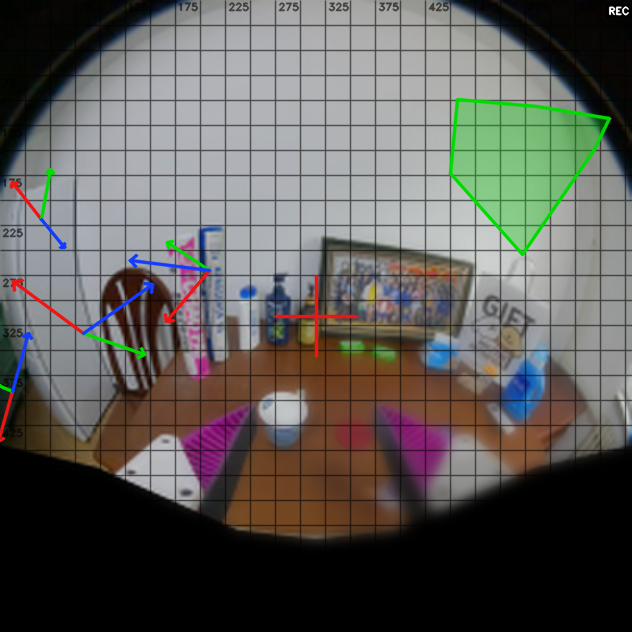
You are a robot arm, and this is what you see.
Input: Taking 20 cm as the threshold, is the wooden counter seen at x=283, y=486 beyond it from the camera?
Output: Yes
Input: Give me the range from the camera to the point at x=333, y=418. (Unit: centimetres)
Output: Approximately 56.0 cm
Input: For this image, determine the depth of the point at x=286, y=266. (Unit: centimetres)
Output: Approximately 87.1 cm
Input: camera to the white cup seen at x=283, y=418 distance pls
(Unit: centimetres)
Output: Approximately 48.2 cm
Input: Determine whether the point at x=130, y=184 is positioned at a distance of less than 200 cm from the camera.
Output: Yes
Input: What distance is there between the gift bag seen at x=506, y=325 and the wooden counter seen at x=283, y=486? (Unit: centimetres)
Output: Approximately 80.6 cm
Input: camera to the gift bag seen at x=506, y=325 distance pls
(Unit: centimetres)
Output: Approximately 64.8 cm
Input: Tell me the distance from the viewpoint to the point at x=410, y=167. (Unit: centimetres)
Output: Approximately 72.0 cm
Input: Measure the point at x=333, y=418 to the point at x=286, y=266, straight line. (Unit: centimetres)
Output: Approximately 54.9 cm
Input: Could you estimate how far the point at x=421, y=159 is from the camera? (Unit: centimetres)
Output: Approximately 70.4 cm
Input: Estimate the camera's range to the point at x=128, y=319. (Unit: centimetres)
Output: Approximately 77.8 cm
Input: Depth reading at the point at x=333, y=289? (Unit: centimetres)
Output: Approximately 84.5 cm
